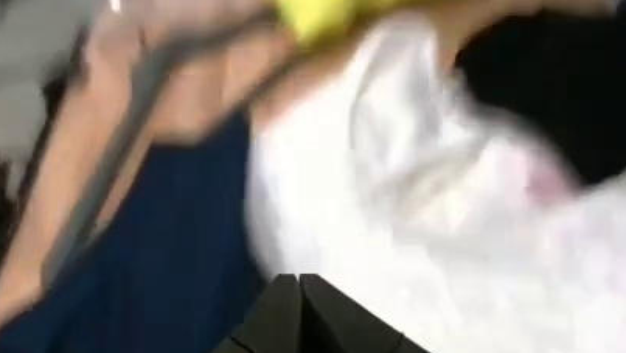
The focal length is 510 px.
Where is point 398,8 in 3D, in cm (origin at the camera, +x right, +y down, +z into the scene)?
(7.3, -14.7, 46.5)

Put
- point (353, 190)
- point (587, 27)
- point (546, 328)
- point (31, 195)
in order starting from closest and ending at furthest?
point (546, 328) → point (353, 190) → point (587, 27) → point (31, 195)

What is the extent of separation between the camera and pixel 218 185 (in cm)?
36.3

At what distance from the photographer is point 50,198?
0.424m

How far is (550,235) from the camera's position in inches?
9.74

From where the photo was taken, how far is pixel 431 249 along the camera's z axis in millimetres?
259

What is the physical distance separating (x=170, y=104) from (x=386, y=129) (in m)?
0.232

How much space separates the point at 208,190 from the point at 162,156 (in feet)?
0.266

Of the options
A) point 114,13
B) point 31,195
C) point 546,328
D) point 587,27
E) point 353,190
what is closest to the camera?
point 546,328

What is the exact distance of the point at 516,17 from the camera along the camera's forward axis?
0.411 m

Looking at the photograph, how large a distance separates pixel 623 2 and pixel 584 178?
0.183 meters

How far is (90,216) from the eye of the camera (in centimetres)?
39.6

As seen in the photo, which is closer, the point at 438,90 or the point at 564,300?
the point at 564,300

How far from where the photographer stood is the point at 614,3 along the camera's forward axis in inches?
16.11

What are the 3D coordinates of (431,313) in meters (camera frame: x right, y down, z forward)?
(0.054, 0.065, 0.242)

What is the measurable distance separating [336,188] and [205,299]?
0.103 m

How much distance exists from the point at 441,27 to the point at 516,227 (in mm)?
237

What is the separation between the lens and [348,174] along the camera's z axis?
301 mm

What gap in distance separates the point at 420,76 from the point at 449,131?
0.156ft

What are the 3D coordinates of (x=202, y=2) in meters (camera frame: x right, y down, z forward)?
(-0.121, -0.189, 0.547)

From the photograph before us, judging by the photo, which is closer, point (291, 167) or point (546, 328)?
point (546, 328)

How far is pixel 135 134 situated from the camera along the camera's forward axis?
1.465 ft
